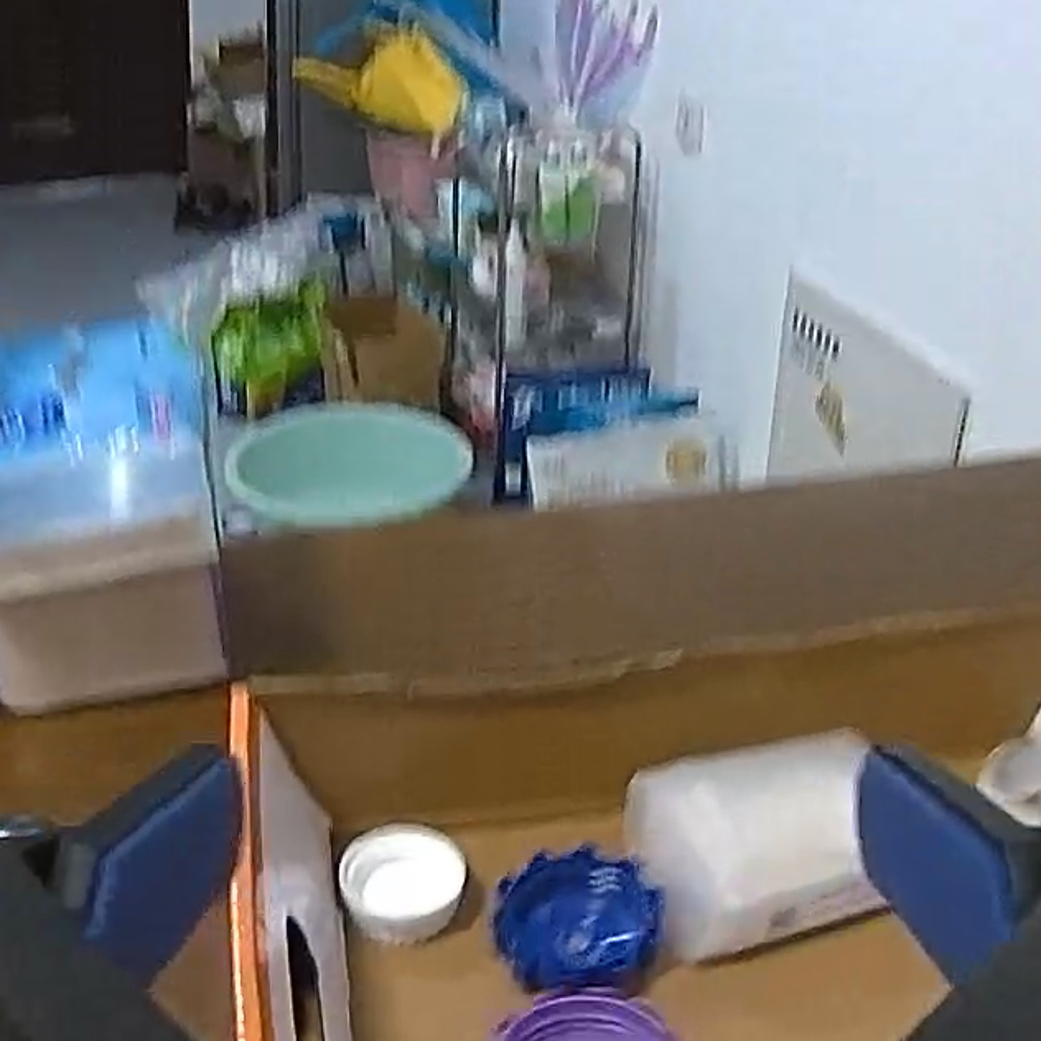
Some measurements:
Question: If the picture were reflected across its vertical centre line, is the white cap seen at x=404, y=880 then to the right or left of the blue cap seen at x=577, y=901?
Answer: right

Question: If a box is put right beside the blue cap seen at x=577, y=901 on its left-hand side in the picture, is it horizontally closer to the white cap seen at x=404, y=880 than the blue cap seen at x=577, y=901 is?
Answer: yes

